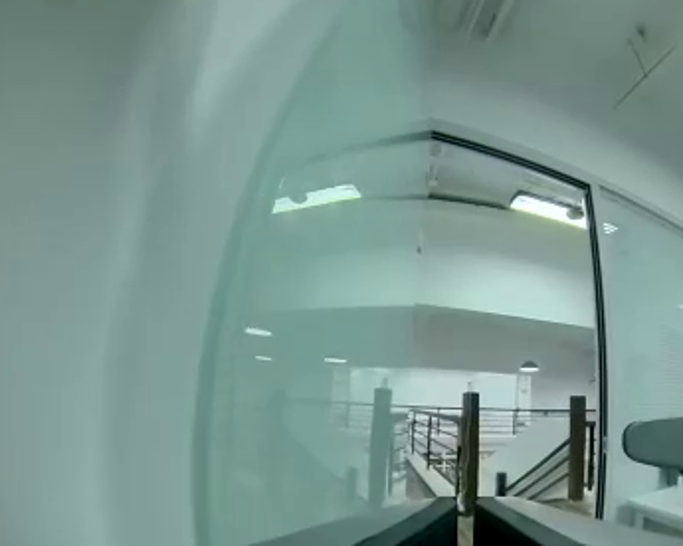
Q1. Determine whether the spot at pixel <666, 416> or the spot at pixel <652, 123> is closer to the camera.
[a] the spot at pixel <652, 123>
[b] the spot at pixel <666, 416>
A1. b

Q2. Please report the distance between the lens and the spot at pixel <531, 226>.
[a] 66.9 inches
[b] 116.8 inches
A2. b

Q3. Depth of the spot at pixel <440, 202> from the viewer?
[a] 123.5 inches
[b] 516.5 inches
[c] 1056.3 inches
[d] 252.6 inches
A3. a

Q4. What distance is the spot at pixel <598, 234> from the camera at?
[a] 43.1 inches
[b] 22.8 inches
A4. a

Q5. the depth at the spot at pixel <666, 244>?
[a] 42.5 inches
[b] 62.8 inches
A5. a

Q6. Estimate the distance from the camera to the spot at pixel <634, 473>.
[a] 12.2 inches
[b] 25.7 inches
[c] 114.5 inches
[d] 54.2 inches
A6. b

